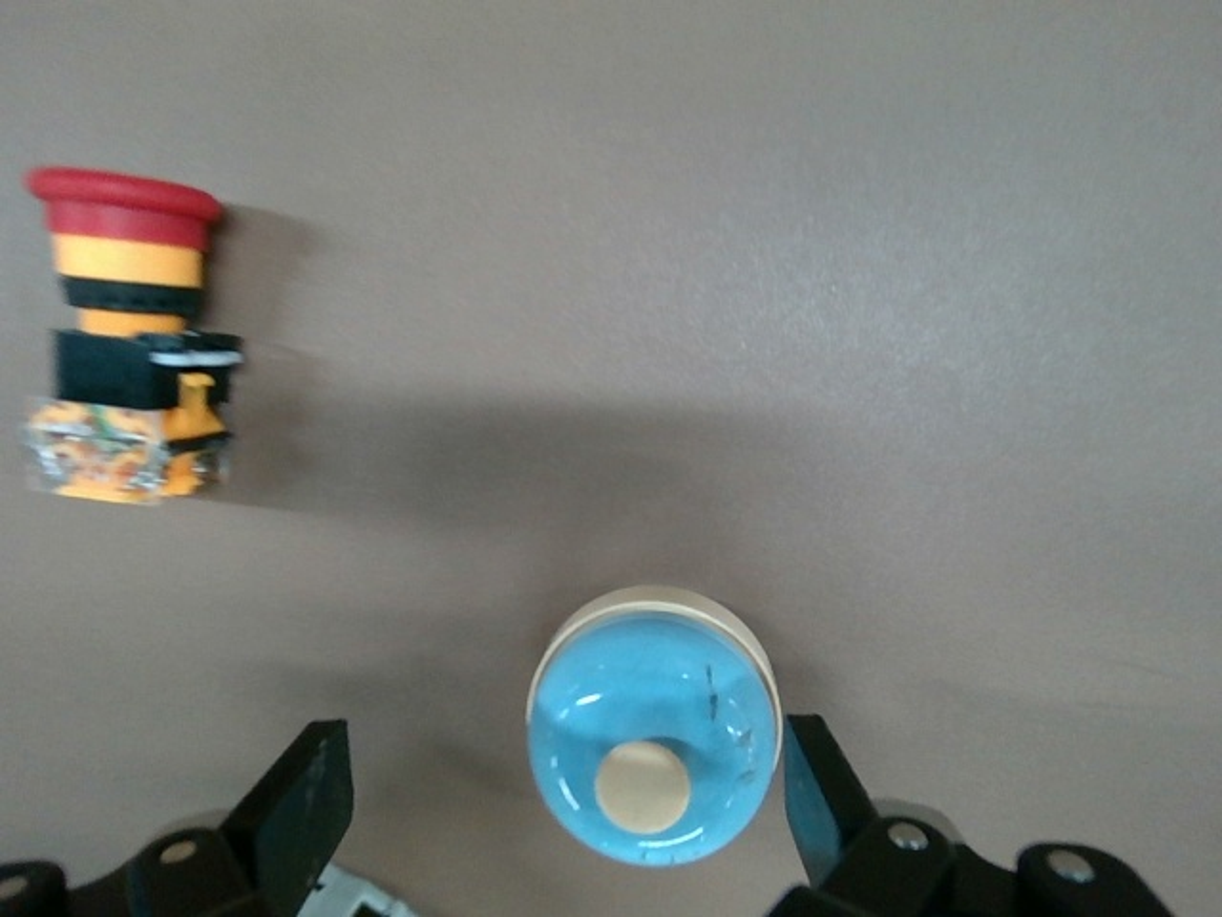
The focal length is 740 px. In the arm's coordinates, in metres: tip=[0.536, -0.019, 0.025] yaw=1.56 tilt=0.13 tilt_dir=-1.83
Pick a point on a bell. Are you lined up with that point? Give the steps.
Bell: pixel (653, 751)
Going straight down, the gripper lands at: (566, 730)
Offset right in the image: about 0.019 m
Offset up in the image: about -0.002 m
Image right, in the arm's axes = (cos(yaw), sin(yaw)) = (cos(1.56), sin(1.56)) = (0.011, 1.000)
Image up, in the arm's axes = (-sin(yaw), cos(yaw)) = (-1.000, 0.011)
Move = offset right * image right + offset up * image up = 0.019 * (0.011, 1.000) + (-0.002) * (-1.000, 0.011) = (0.002, 0.019) m
New position = tip + move = (0.536, -0.019) + (0.002, 0.019) = (0.538, 0.000) m
Length of the move = sqrt(0.002^2 + 0.019^2) = 0.019 m
Lined up (within 0.02 m)? 0.019 < 0.02, so yes
